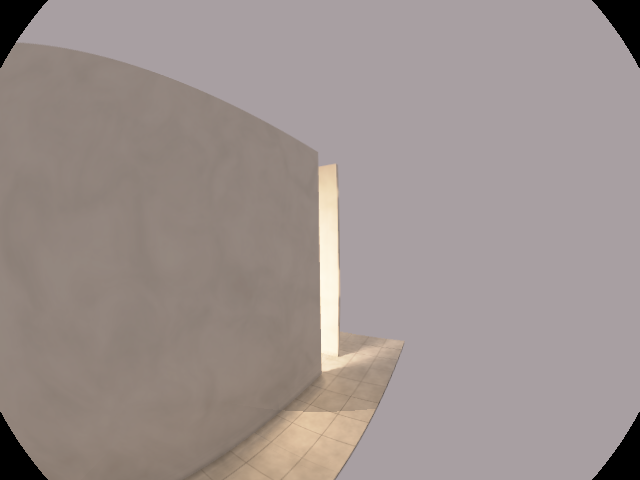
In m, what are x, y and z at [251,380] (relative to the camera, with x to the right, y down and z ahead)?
(-0.513, 1.052, 1.350)

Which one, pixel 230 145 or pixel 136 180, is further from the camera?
pixel 230 145

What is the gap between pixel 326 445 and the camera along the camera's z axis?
1179 mm

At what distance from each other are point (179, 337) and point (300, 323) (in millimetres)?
1186

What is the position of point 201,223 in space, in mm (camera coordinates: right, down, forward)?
(-664, -92, 1100)

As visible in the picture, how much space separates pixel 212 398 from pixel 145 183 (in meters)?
1.325

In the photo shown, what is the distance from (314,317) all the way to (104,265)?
190.0 cm

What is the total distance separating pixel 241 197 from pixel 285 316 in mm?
1026

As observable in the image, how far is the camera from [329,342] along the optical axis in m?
2.730

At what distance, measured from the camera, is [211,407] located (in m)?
1.007

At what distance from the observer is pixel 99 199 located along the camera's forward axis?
1.935 feet

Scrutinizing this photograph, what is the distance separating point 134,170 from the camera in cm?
73.3

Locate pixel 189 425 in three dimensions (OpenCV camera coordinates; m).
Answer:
(-0.808, 1.149, 0.831)

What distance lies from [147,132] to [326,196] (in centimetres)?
216.9

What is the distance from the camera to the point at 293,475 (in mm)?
865

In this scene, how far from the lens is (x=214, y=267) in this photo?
117.5 cm

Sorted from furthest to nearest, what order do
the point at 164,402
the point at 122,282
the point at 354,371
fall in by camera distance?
the point at 354,371 > the point at 164,402 > the point at 122,282

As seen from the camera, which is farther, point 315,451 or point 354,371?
point 354,371

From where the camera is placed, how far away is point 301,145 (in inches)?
77.29

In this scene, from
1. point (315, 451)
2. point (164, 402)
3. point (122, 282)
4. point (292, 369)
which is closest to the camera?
point (122, 282)

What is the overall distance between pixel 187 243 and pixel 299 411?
69.80 inches

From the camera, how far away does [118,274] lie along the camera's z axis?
2.221 ft
